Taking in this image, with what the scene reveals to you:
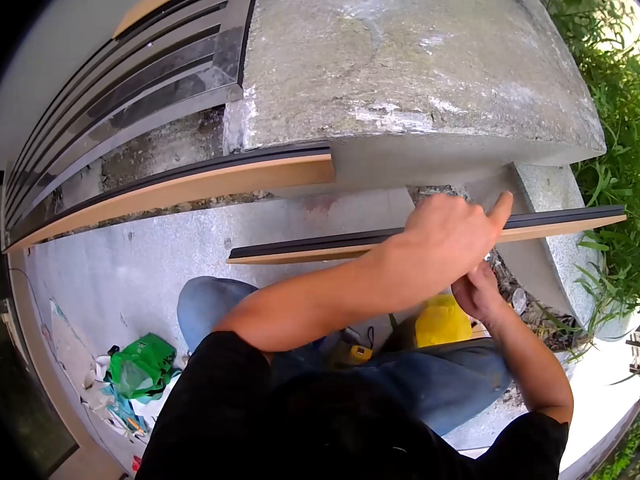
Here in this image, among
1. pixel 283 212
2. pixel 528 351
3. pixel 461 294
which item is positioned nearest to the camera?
pixel 528 351

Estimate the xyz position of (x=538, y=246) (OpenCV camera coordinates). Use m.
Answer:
(1.120, 0.030, 0.907)

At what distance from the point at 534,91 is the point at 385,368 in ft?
1.960

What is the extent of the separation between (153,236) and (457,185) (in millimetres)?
1132

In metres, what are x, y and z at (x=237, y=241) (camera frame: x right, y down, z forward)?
(-0.265, 0.003, 0.768)

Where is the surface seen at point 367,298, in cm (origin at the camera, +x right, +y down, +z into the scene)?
(4.1, 5.2, 21.2)

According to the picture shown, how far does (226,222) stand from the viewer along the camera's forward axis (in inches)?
30.50

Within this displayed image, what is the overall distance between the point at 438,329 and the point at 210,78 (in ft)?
2.600

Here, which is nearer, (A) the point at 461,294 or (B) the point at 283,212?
(A) the point at 461,294

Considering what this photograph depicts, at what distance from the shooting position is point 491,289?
30.3 cm

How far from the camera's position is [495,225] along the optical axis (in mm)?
197

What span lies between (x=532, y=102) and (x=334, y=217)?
58.8 cm

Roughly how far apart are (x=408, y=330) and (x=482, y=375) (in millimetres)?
379

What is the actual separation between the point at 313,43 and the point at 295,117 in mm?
122

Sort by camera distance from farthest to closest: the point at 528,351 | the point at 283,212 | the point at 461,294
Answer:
the point at 283,212 → the point at 461,294 → the point at 528,351

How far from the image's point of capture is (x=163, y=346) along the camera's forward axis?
0.821 m

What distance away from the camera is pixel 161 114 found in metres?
0.351

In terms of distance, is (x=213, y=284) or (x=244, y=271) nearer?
(x=213, y=284)

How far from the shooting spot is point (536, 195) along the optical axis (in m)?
0.373

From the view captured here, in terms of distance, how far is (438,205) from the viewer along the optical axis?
0.210m

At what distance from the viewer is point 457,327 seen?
1.930ft

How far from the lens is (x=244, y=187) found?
0.833 metres
